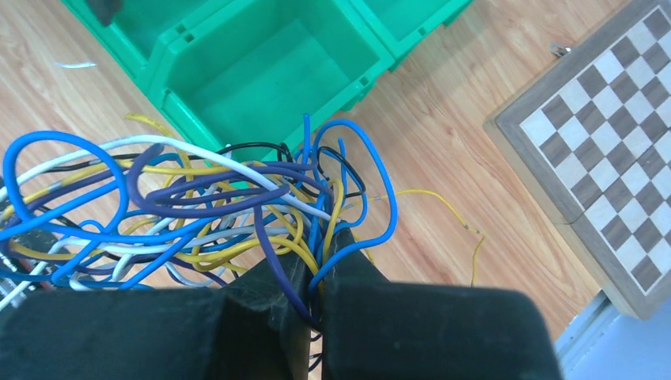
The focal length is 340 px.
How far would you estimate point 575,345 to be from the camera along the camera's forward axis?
1.298ft

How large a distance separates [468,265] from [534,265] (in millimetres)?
84

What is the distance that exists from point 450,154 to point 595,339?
286mm

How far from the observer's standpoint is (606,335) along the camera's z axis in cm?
40.5

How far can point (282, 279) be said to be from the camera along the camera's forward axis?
0.078 m

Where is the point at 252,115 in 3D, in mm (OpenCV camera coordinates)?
(-80, -72, 340)

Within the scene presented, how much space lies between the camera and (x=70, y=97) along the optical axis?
12.36 inches

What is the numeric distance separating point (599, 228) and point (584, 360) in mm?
166

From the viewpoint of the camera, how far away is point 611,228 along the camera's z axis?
378mm

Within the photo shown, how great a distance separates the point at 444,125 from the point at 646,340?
343mm

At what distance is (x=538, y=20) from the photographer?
1.343ft

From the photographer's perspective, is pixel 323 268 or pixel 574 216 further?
pixel 574 216

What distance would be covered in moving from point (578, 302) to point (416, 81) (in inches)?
12.57

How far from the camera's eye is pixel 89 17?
28.6 centimetres

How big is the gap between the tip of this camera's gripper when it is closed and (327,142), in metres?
0.214

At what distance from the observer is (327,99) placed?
35.4 cm

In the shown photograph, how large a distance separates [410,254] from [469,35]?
262 millimetres

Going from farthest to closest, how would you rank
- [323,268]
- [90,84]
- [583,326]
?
[583,326] → [90,84] → [323,268]

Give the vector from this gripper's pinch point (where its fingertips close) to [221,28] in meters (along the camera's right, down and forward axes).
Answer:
(-0.082, -0.146, 0.121)

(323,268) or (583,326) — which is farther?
(583,326)

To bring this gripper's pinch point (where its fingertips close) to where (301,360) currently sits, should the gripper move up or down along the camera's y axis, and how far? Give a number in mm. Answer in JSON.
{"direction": "down", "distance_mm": 22}

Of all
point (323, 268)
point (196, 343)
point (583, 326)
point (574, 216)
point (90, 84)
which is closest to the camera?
point (196, 343)

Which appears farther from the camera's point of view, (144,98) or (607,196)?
(607,196)

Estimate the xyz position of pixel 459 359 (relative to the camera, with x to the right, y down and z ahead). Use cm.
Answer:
(1.1, 1.5, 3.0)

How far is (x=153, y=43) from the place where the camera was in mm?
328

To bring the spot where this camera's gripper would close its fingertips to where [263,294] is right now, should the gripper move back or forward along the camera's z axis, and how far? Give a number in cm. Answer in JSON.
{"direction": "back", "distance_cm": 7.7}

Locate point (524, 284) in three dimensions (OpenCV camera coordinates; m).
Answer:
(0.218, 0.110, 0.382)
